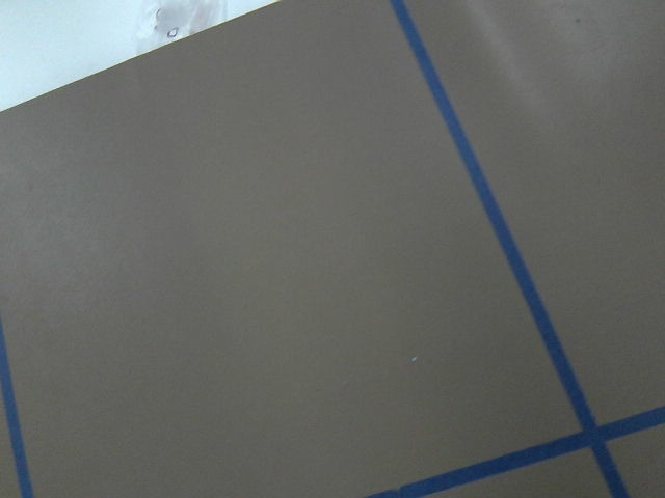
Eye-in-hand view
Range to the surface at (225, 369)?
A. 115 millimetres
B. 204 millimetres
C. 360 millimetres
C.
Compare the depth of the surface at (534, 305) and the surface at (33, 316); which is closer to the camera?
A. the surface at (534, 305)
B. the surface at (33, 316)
A.
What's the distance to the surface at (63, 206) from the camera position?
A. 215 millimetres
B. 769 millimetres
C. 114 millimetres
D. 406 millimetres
D.
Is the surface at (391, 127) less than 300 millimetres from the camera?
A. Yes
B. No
B.
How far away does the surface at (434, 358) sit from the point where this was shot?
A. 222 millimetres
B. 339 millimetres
B.
